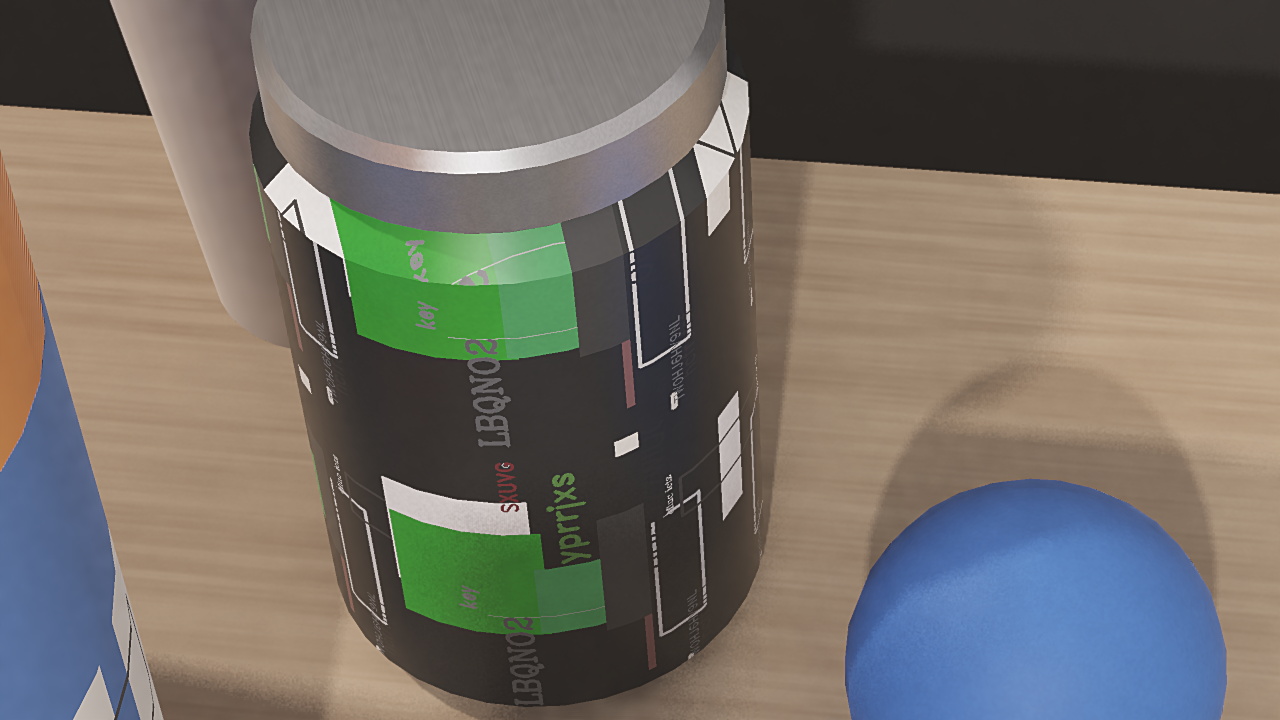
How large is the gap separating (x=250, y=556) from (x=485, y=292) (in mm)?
118

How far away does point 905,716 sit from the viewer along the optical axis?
42.2 centimetres

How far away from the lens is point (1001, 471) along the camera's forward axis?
505mm

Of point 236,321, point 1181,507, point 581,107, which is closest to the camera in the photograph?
point 581,107

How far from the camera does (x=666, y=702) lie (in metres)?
0.475

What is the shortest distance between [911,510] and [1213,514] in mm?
51

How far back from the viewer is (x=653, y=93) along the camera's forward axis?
395mm

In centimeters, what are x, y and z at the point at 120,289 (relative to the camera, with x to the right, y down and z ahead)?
(-9.7, -1.3, 54.8)

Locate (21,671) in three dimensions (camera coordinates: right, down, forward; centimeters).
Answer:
(-6.8, 3.4, 32.3)

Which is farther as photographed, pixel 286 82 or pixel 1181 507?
pixel 1181 507

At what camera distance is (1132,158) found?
2.501ft

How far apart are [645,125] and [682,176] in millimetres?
16

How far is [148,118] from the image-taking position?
58.1cm

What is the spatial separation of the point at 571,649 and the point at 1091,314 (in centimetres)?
12.8

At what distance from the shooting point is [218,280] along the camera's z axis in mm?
533

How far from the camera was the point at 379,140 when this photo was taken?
1.282ft

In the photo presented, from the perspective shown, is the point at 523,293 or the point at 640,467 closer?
the point at 523,293

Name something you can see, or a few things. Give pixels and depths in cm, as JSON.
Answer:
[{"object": "jar", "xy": [520, 327], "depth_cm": 40.5}]
